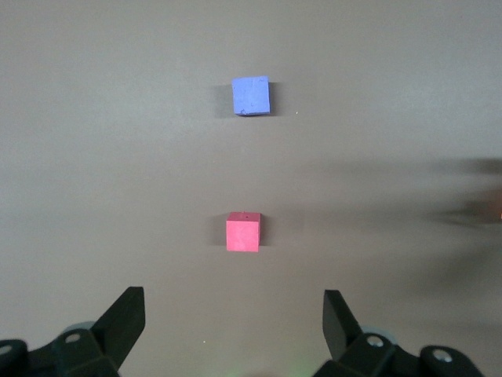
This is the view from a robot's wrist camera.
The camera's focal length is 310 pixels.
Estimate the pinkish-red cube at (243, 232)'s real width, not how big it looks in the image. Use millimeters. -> 64 mm.
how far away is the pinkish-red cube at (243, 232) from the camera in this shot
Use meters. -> 0.561 m.
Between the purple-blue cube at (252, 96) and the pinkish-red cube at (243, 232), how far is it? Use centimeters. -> 24.2 cm.
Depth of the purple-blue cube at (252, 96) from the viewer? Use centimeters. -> 50.9 cm.
